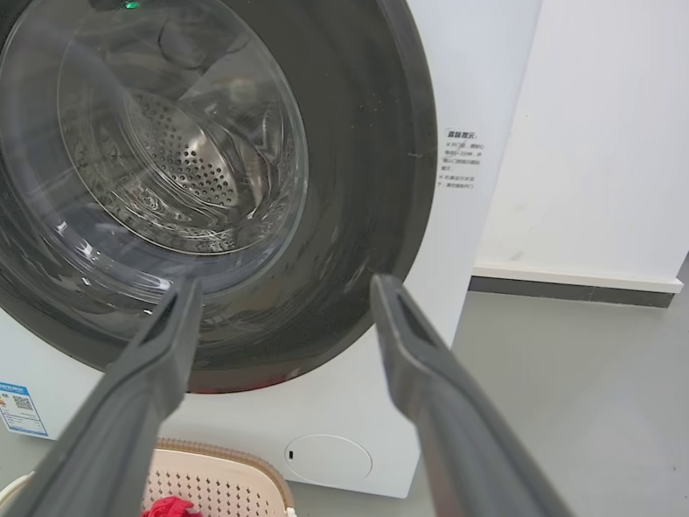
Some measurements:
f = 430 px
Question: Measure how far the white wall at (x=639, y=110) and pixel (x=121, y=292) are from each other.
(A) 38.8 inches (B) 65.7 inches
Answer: (A)

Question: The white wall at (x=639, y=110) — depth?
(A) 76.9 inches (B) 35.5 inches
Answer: (B)

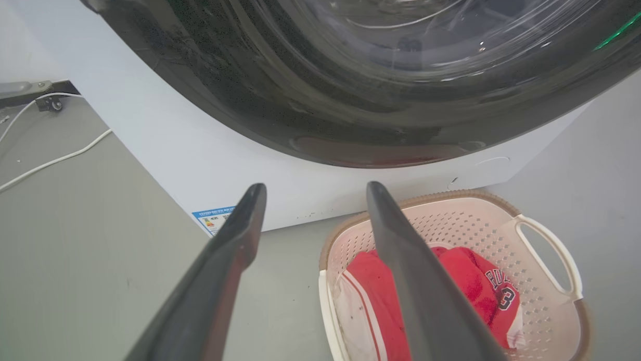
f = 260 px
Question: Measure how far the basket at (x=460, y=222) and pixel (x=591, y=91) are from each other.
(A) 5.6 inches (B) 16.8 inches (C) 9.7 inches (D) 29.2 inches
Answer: (C)

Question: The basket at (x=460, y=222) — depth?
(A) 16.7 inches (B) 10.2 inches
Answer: (A)

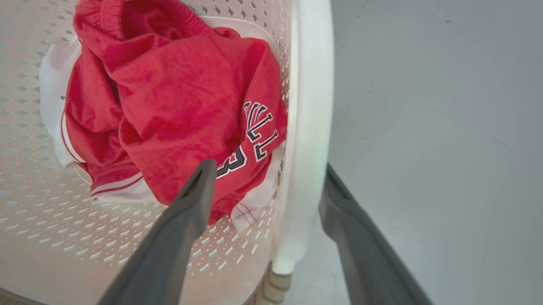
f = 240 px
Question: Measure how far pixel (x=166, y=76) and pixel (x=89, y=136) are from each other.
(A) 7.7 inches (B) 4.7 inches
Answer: (B)

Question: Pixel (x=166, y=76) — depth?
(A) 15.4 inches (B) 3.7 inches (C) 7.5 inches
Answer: (C)

